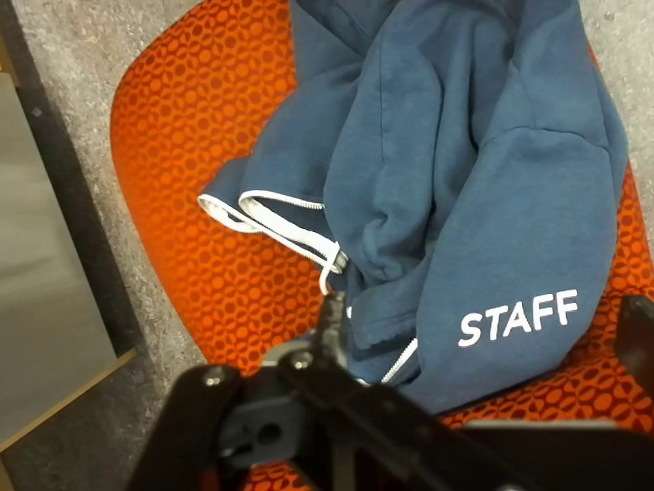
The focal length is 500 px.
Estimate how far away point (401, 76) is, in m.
0.410
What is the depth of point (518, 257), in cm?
37.5
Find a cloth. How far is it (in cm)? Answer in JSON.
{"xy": [428, 174], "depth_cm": 40.0}
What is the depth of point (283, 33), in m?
0.499
